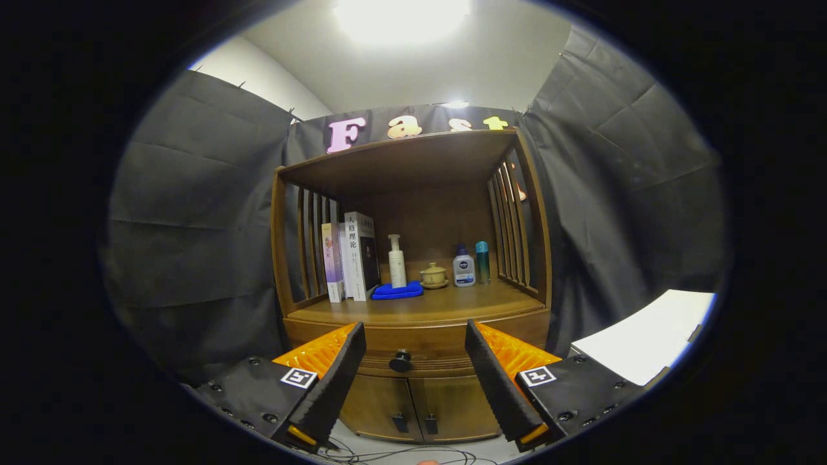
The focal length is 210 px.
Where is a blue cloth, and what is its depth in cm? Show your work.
Pixel: (386, 292)
Endpoints: (373, 293), (422, 288)
Size in the image = √((422 − 373)² + (293 − 288)²) = 49 px
Real size ≈ 13.3 cm
Distance from the camera = focal length × real size / size in the image = 210 × 13.3 / 49 = 57.0 cm
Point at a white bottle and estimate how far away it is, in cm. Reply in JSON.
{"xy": [395, 256], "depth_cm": 60.9}
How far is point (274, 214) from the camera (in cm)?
39.7
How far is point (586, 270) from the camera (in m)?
0.77
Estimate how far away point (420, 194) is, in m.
0.72
